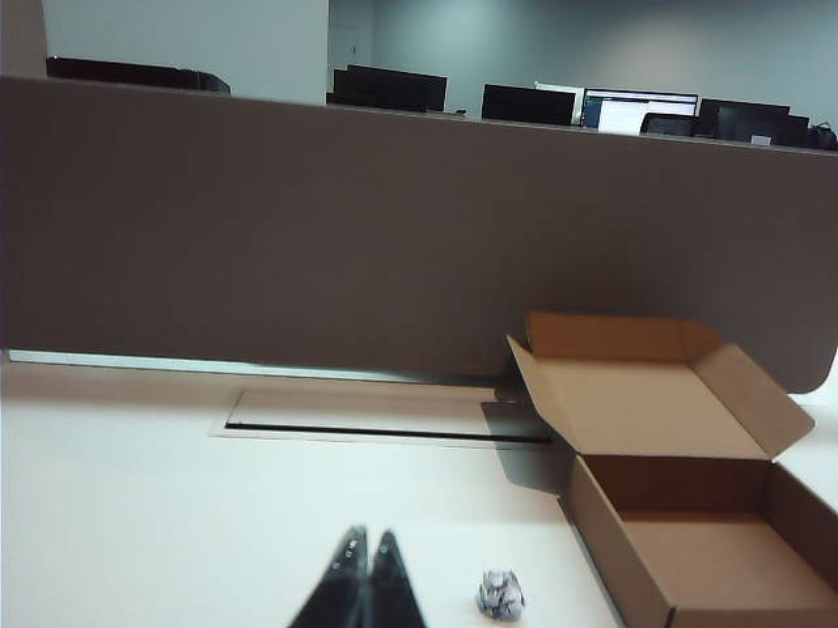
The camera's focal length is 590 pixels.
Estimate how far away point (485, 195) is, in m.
0.703
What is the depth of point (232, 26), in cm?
225.6
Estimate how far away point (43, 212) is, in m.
0.684
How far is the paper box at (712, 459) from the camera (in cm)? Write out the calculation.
Actual span ≈ 26.3 cm
Edges: (568, 509), (812, 426)
Span in the image = √((812 − 568)² + (509 − 426)²) = 258 px
Depth = focal length × actual span / span in the image = 590 × 26.3 / 258 = 60.1 cm
